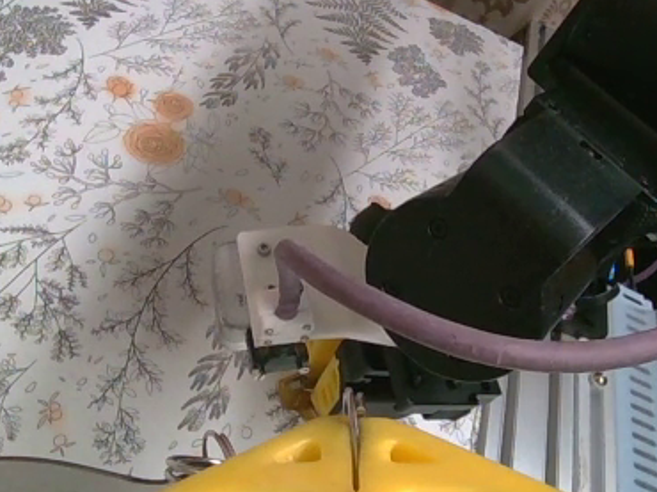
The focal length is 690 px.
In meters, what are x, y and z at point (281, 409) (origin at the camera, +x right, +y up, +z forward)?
(-0.025, -0.087, 0.380)

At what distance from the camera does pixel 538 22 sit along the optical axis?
75.2cm

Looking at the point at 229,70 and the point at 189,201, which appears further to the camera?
the point at 229,70

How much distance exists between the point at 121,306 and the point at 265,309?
16.1cm

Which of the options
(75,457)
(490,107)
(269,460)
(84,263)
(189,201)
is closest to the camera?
(269,460)

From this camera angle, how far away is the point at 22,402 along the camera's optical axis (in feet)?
1.11

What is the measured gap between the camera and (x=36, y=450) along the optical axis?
0.33 m

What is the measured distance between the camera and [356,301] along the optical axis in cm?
16.5

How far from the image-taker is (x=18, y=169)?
1.357 ft

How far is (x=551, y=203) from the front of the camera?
0.18m

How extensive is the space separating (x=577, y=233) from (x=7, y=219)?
328 millimetres

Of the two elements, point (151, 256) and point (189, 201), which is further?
point (189, 201)

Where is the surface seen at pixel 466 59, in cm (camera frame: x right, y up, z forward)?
(13.3, 18.1, 65.7)

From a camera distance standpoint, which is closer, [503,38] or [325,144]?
[325,144]

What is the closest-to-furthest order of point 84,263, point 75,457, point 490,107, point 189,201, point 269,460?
point 269,460, point 75,457, point 84,263, point 189,201, point 490,107

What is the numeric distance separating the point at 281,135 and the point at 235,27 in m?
0.12

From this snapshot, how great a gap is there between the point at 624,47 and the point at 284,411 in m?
0.26

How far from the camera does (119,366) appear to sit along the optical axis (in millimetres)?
364

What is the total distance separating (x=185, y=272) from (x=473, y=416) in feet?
0.63

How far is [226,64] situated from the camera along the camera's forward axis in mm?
535

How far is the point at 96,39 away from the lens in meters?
0.50

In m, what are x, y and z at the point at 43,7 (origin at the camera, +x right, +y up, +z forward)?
(-0.212, 0.177, 0.504)

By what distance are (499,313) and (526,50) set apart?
0.59 meters
